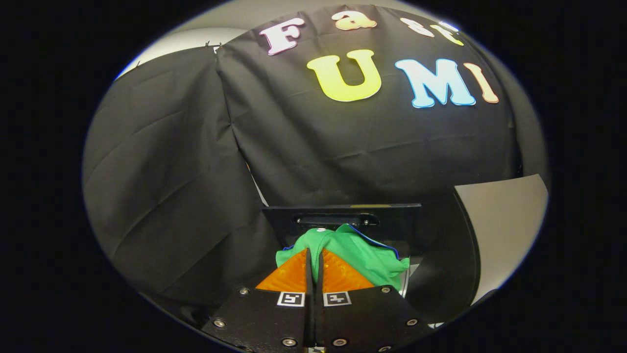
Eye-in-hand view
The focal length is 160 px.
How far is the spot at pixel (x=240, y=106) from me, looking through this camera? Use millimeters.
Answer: ~646 mm.
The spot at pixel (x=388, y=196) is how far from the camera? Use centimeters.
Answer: ~71.6 cm.
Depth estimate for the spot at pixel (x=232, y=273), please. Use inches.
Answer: ~23.1 in.
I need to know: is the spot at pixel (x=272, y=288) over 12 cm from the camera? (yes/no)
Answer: No.
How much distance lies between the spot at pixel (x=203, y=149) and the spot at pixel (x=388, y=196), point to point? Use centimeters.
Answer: ~91.6 cm.
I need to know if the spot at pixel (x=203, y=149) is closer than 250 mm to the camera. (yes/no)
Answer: No.
